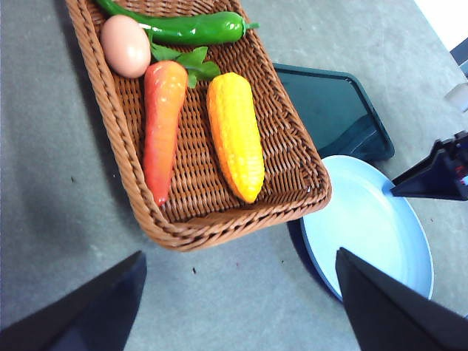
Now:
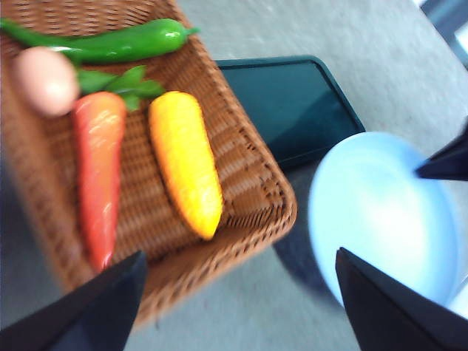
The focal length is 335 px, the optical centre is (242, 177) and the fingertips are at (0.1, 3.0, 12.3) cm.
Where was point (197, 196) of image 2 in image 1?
[244, 163]
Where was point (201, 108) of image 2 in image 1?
[253, 93]
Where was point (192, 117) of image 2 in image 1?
[246, 94]
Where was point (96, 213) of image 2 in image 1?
[157, 159]
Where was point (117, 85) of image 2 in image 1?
[183, 60]
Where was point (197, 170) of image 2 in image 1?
[245, 140]
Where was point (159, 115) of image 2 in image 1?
[217, 91]
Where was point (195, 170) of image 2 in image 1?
[243, 140]
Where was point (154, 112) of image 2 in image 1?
[213, 88]
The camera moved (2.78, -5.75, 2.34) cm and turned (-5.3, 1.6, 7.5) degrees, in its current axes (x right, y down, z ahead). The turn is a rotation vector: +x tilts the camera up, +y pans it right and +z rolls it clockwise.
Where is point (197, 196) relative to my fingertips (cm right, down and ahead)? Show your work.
In image 1: (244, 163)
Lens distortion: small
Without the rotation = (244, 163) rotated by (5.3, -1.6, -7.5) degrees = (231, 132)
Shift in y = 132 - 196 = -64 px
Pixels from centre = 132 - 177 = -45 px
Depth = (focal length · move down - pixels from centre · move ahead) / shift = (335 · (-5.75) - (-45) · 2.34) / (-64) = (-1926.25 - (-105.3)) / (-64) = -1820.95 / (-64) = 28.5 cm
Right of the camera = (x - centre x) · depth / focal length = (197 - 242) · 28.5 / 335 = -3.8 cm
Down from the camera = (y - centre y) · depth / focal length = (196 - 177) · 28.5 / 335 = 1.6 cm
Offset = (right, down, depth) - fingertips = (-3.8, 1.6, 28.5) - (0.1, 3.0, 12.3) = (-3.9, -1.4, 16.2) cm
Between the fingers? no
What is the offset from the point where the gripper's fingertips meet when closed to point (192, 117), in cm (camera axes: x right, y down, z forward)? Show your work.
In image 1: (246, 94)
Lens distortion: small
Without the rotation = (246, 94) rotated by (5.3, -1.6, -7.5) degrees = (223, 61)
Shift in y = 61 - 117 = -56 px
Pixels from centre = 61 - 177 = -116 px
Depth = (focal length · move down - pixels from centre · move ahead) / shift = (335 · (-5.75) - (-116) · 2.34) / (-56) = (-1926.25 - (-271.44)) / (-56) = -1654.81 / (-56) = 29.6 cm
Right of the camera = (x - centre x) · depth / focal length = (192 - 242) · 29.6 / 335 = -4.4 cm
Down from the camera = (y - centre y) · depth / focal length = (117 - 177) · 29.6 / 335 = -5.3 cm
Offset = (right, down, depth) - fingertips = (-4.4, -5.3, 29.6) - (0.1, 3.0, 12.3) = (-4.5, -8.3, 17.3) cm
Between the fingers? no
